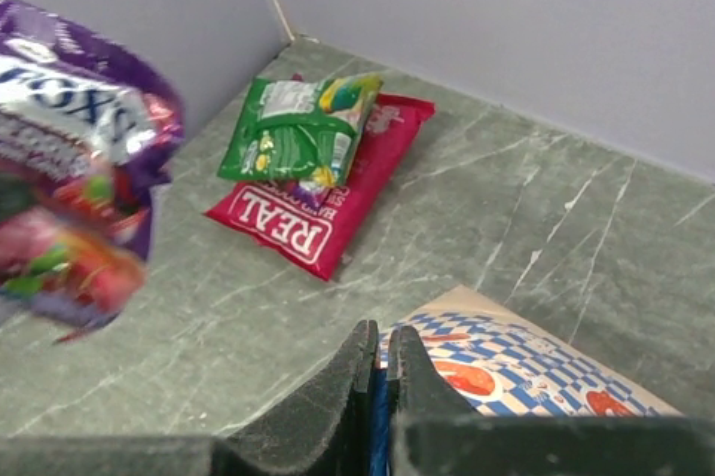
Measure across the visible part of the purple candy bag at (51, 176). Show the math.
Physical size: about 13.9 cm
Edges: (13, 299), (96, 34)
Size in pixels = sqrt((96 - 13)^2 + (299 - 34)^2) = 278 px
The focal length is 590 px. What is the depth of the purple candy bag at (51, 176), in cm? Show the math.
Depth = focal length * physical size / size in pixels = 590 * 13.9 / 278 = 29.5 cm
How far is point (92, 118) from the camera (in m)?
0.284
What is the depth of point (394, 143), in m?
0.670
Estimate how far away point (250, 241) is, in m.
0.696
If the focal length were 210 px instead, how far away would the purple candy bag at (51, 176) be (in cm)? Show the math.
Depth = focal length * physical size / size in pixels = 210 * 13.9 / 278 = 10.5 cm
